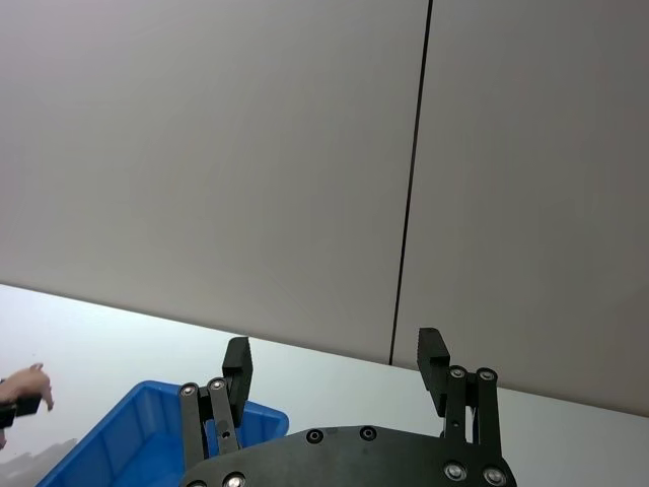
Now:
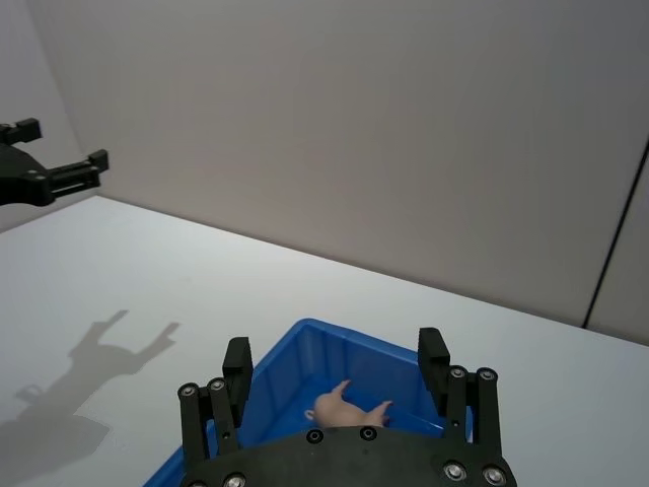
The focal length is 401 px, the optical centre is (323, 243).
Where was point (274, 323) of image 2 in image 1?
[122, 388]
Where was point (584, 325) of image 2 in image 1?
[390, 362]
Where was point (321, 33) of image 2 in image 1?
[164, 130]
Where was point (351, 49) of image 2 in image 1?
[189, 144]
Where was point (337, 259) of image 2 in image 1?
[190, 321]
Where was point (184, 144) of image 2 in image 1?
[32, 216]
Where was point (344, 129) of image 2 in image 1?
[188, 208]
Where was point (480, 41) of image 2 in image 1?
[286, 147]
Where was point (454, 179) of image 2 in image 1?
[280, 250]
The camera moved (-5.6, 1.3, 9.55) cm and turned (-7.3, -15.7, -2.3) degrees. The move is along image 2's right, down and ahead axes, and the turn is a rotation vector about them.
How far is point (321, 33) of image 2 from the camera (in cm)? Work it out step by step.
Match in image 1: (164, 130)
Lens distortion: small
With the camera's turn undone = (164, 130) rotated by (7.3, 15.7, 2.3) degrees = (283, 78)
Parallax in y = 78 - 33 = 45 px
Pixels from centre = 78 - 243 = -165 px
Depth = (focal length × move down - pixels from centre × move ahead) / parallax = (401 × 1.3 - (-165) × 9.55) / 45 = (521.3 - (-1575.75)) / 45 = 2097.05 / 45 = 46.6 cm
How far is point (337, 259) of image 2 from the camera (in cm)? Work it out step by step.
Match in image 1: (190, 321)
Lens distortion: small
With the camera's turn undone = (190, 321) rotated by (7.3, 15.7, 2.3) degrees = (304, 263)
Parallax in x = 304 - 337 = -33 px
Pixels from centre = 304 - 323 = -19 px
Depth = (focal length × move right - pixels from centre × move ahead) / parallax = (401 × (-5.6) - (-19) × 9.55) / (-33) = (-2245.6 - (-181.45)) / (-33) = -2064.15 / (-33) = 62.6 cm
